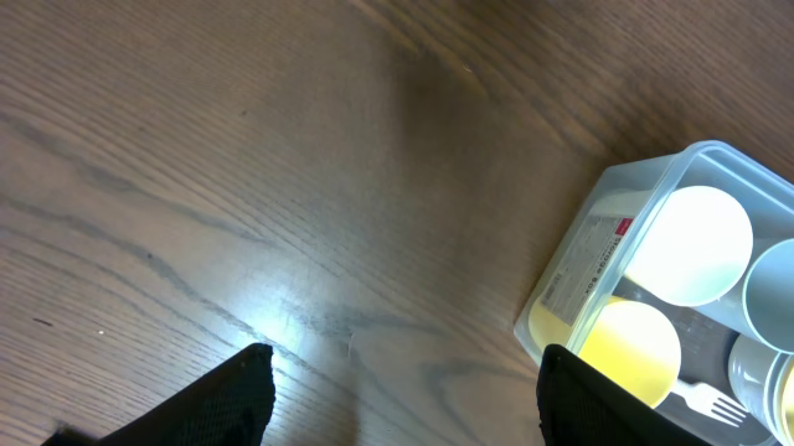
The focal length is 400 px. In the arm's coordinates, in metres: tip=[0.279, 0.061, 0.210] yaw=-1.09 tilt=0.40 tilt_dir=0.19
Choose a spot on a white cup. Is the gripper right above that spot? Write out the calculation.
White cup: at (753, 310)
Where the gripper would land: (364, 245)
Error right in the picture ≈ 0.251 m
Error up in the picture ≈ -0.033 m
Picture right, in the arm's axes = (cos(yaw), sin(yaw)) = (cos(-1.09), sin(-1.09)) = (0.462, -0.887)
Picture up, in the arm's axes = (-sin(yaw), cos(yaw)) = (0.887, 0.462)
Move = error right × picture right + error up × picture up = 0.251 × (0.462, -0.887) + (-0.033) × (0.887, 0.462) = (0.087, -0.238) m
Target = tip + move = (0.279, 0.061) + (0.087, -0.238) = (0.366, -0.177) m
Distance to move = √(0.087² + (-0.238)²) = 0.253 m
Lined up (within 0.02 m)? 0.253 ≥ 0.02, so no
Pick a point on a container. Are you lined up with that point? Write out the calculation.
Container: at (579, 280)
Where the gripper would land: (364, 245)
Error right in the picture ≈ 0.141 m
Error up in the picture ≈ -0.016 m
Picture right, in the arm's axes = (cos(yaw), sin(yaw)) = (cos(-1.09), sin(-1.09)) = (0.462, -0.887)
Picture up, in the arm's axes = (-sin(yaw), cos(yaw)) = (0.887, 0.462)
Move = error right × picture right + error up × picture up = 0.141 × (0.462, -0.887) + (-0.016) × (0.887, 0.462) = (0.051, -0.132) m
Target = tip + move = (0.279, 0.061) + (0.051, -0.132) = (0.330, -0.071) m
Distance to move = √(0.051² + (-0.132)²) = 0.142 m
Lined up (within 0.02 m)? 0.142 ≥ 0.02, so no
